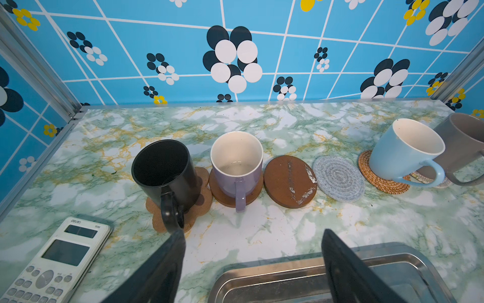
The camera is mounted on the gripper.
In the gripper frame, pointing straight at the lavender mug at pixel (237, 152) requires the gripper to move down.
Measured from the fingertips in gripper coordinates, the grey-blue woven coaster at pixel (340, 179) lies 19 cm right, 14 cm down and 22 cm forward.
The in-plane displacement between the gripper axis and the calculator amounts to 27 cm left and 17 cm down.
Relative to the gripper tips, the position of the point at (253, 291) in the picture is lower.
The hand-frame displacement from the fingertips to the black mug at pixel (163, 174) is 16 cm left, 10 cm down and 19 cm forward.
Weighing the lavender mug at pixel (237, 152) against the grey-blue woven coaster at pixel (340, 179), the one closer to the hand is the lavender mug.
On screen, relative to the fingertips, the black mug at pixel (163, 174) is higher.
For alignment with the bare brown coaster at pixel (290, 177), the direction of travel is right.
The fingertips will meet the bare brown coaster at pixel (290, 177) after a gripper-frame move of 8 cm right, 13 cm down and 22 cm forward.
